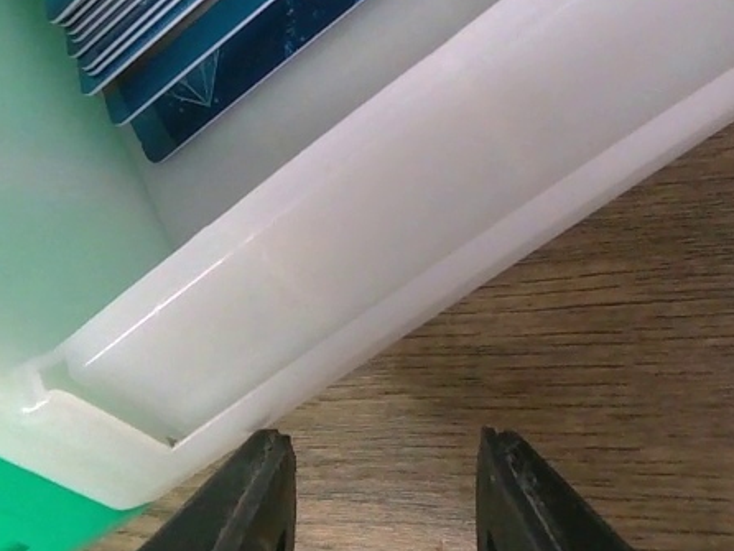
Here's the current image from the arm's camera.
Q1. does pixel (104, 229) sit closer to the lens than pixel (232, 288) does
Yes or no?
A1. no

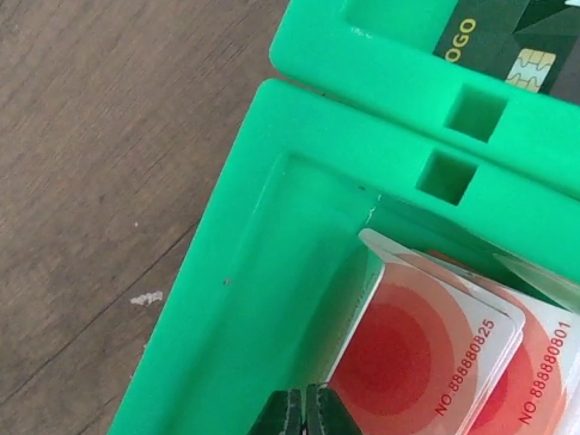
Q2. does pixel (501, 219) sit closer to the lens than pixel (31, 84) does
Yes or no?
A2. yes

